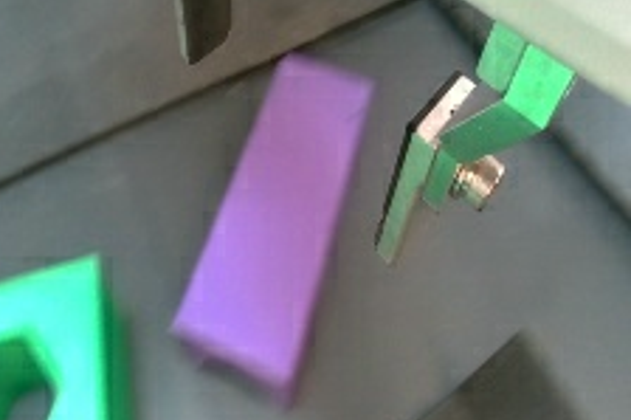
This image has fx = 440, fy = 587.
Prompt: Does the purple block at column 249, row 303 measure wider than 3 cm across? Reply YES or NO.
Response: YES

